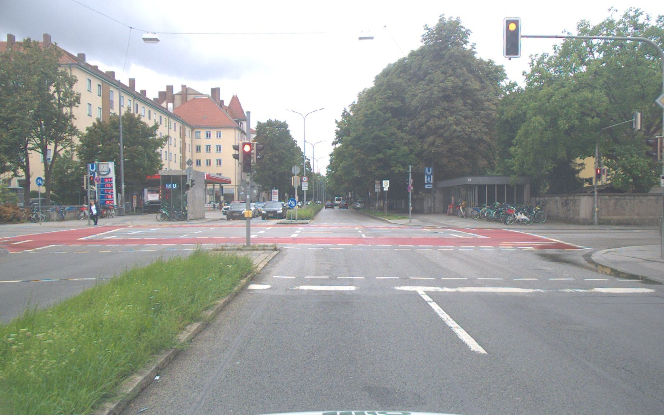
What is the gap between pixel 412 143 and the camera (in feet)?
185

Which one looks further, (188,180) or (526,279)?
(188,180)

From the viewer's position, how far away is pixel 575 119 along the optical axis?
31.9 metres

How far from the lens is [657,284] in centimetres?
1041

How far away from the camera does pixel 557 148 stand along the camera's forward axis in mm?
34771

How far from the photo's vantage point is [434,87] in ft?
176

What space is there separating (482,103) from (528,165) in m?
18.9

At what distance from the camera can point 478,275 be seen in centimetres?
1159

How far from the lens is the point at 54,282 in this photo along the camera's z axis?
1076 cm

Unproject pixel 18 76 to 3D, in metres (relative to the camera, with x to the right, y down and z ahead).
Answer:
(-25.58, -9.75, 44.78)

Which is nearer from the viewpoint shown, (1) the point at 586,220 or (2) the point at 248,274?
(2) the point at 248,274

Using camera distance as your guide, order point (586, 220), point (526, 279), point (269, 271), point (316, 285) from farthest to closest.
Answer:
point (586, 220) → point (269, 271) → point (526, 279) → point (316, 285)

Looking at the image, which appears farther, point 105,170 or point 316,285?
point 105,170

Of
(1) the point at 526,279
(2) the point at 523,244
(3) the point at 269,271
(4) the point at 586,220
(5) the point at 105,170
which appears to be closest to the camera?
(1) the point at 526,279

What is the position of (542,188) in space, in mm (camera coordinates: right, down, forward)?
(15875, -1128, 43330)

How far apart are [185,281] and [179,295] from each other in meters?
0.56

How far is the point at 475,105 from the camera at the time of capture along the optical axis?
56.0m

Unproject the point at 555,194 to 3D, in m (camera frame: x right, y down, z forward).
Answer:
(15.19, -0.64, 38.85)

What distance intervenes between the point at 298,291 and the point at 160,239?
15.3 m

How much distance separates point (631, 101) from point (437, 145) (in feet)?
60.9

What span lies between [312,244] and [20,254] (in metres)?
9.15

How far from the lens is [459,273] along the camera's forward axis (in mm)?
11802

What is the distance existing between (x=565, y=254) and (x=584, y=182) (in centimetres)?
2466
